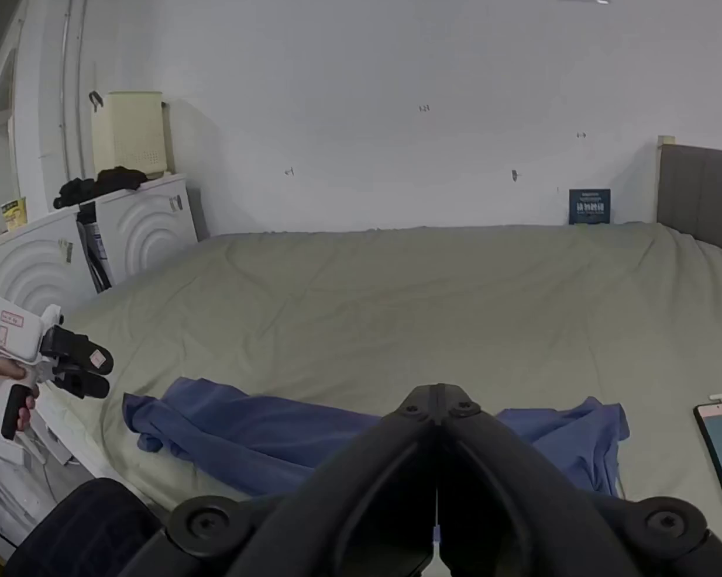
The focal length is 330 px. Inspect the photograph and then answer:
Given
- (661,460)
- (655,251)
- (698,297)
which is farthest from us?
(655,251)

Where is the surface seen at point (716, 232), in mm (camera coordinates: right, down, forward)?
(927, -118, 512)

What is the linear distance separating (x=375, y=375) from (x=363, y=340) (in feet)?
0.327

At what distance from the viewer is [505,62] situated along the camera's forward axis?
958 mm

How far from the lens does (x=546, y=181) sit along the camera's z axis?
1.095 meters

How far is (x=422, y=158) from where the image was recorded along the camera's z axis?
4.065 ft

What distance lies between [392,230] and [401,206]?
14.0cm

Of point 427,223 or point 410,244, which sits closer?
point 410,244

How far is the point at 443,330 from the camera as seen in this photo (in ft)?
1.903

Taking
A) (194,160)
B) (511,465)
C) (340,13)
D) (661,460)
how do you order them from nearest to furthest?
(511,465) < (661,460) < (340,13) < (194,160)

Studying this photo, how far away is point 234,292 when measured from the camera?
0.889 metres

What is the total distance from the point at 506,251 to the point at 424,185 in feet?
1.766

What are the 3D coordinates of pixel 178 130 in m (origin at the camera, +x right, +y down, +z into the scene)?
(-1.108, -0.849, 1.626)

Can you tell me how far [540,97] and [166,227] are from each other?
69.45 inches

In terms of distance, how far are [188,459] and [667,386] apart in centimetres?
67.1

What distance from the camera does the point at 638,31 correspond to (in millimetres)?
674

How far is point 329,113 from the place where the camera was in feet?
4.239

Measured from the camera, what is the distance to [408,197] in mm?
1326

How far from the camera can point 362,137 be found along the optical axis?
128.8cm

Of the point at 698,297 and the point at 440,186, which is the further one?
the point at 440,186

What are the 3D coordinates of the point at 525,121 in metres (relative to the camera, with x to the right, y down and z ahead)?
(0.600, -0.628, 1.030)

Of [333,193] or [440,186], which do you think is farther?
[333,193]

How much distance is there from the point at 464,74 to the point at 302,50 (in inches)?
28.77
